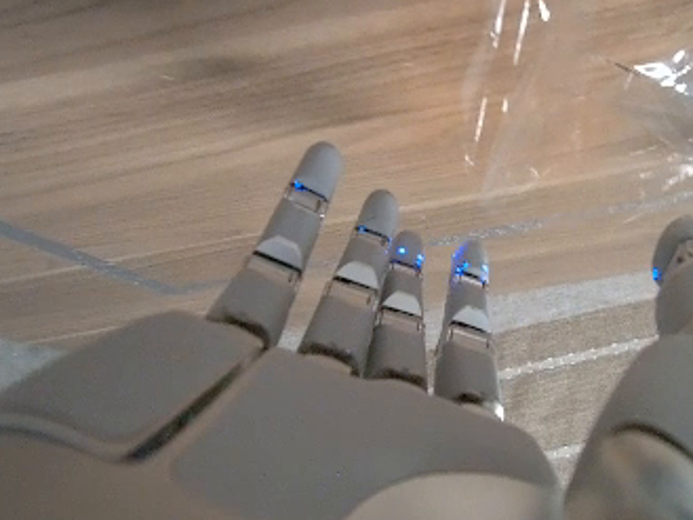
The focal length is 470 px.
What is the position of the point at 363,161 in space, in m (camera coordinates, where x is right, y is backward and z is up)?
(0.012, -0.284, 0.055)

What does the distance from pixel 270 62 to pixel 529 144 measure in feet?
0.535

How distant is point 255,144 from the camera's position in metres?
0.263

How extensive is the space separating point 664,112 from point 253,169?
9.76 inches

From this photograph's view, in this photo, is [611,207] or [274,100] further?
[611,207]

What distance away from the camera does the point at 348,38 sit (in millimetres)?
198

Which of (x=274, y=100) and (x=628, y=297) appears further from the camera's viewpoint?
(x=628, y=297)

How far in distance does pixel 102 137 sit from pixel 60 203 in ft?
0.247

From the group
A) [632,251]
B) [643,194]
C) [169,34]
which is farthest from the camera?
[632,251]

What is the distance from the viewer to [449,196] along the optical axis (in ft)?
1.110

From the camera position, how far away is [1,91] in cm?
22.1

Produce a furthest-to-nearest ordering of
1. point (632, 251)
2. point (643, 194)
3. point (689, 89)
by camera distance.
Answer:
point (632, 251) > point (643, 194) > point (689, 89)

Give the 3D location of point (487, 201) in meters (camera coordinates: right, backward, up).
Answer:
(0.111, -0.350, 0.043)

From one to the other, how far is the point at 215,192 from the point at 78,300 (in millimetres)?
229

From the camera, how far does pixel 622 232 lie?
439 millimetres

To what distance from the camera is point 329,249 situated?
1.369ft

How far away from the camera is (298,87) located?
0.731 ft

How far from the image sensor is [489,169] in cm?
30.4

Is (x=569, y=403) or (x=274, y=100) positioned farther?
(x=569, y=403)

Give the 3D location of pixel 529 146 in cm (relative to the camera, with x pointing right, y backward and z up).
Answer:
(11.8, -28.2, 6.7)

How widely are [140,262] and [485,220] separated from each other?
0.276 meters

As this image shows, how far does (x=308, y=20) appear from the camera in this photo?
7.42 inches

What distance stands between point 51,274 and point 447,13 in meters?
0.353
